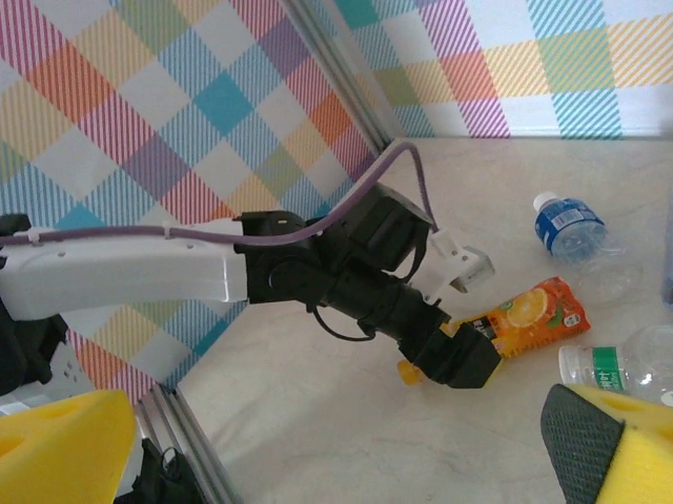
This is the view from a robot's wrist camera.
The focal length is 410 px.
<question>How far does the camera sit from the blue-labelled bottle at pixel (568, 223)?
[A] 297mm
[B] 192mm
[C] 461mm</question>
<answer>C</answer>
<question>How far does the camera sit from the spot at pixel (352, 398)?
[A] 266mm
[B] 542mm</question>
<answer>B</answer>
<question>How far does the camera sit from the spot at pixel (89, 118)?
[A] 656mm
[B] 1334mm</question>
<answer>A</answer>
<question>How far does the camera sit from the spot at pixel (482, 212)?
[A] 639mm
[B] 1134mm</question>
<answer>A</answer>
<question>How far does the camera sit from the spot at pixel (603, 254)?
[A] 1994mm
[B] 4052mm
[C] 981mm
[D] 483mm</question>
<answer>D</answer>
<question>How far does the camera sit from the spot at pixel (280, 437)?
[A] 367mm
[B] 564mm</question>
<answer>B</answer>
